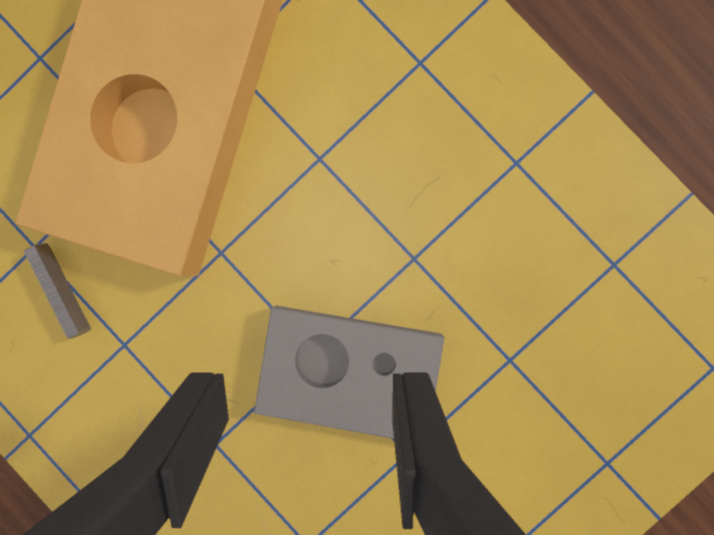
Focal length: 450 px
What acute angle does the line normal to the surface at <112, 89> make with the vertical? 90 deg
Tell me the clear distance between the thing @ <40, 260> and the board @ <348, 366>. 6.8 cm
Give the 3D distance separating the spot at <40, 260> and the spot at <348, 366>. 12.0 cm
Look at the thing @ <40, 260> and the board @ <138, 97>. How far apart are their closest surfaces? 0.5 cm
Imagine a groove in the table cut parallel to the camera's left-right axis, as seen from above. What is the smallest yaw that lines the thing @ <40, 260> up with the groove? 63 deg
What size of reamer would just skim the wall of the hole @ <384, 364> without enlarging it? 0.8 cm
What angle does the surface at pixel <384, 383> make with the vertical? 90 deg
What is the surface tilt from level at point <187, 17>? 0 deg
